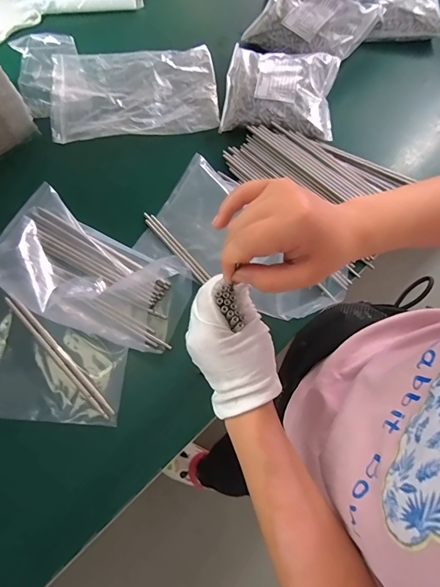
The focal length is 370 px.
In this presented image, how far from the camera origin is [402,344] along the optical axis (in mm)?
365

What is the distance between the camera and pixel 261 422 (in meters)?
0.30

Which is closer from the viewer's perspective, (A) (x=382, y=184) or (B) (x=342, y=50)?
(A) (x=382, y=184)

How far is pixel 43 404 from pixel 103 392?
8.2 cm

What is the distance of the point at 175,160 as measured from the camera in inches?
24.36

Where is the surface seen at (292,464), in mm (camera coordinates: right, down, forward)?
(58, 137, 294)

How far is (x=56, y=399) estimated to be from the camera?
504 mm

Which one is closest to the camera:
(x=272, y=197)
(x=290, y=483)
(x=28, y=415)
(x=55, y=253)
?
(x=272, y=197)

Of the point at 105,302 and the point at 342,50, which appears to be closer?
the point at 105,302

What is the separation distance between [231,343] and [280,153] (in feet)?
1.39

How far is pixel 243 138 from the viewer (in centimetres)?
62.5

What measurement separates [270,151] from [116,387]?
0.44m

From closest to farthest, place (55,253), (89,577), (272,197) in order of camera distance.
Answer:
(272,197) → (55,253) → (89,577)

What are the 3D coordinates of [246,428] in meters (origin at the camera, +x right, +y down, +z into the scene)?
(0.021, 0.111, 0.299)

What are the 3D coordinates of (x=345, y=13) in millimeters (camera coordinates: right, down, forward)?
(227, -506, 663)

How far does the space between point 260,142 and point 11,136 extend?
409 millimetres

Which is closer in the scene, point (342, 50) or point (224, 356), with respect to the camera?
point (224, 356)

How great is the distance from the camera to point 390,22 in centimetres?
68.2

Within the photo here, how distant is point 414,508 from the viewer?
0.674 feet

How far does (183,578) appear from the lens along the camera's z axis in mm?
1017

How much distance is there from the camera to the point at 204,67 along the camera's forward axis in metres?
0.68

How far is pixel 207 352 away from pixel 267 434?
0.270 ft

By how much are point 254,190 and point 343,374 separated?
0.23 metres
